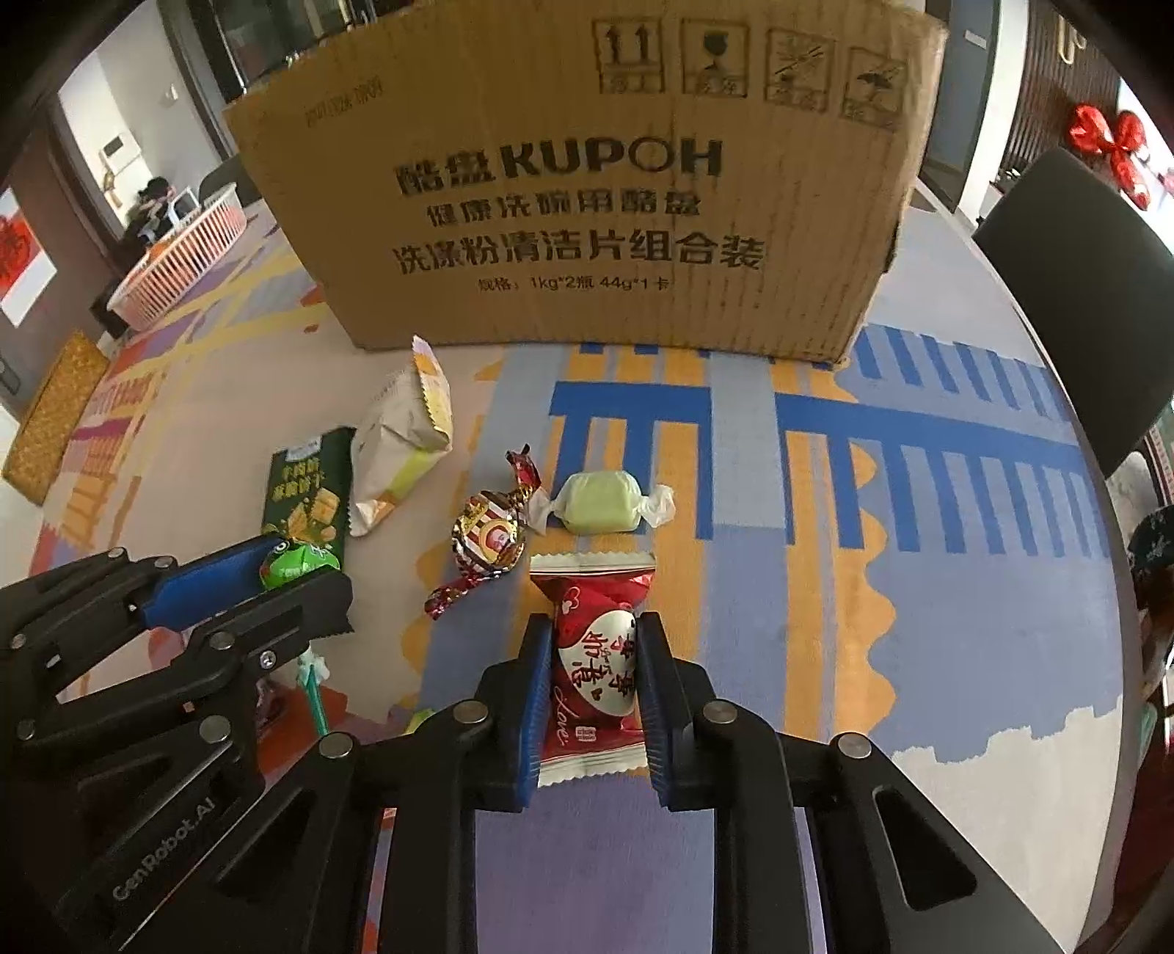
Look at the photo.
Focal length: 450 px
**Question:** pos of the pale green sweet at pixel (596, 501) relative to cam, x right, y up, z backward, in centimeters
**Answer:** (0.1, 0.1, -14.3)

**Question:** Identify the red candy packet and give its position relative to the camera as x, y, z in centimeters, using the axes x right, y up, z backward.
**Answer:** (0.0, -5.7, -10.5)

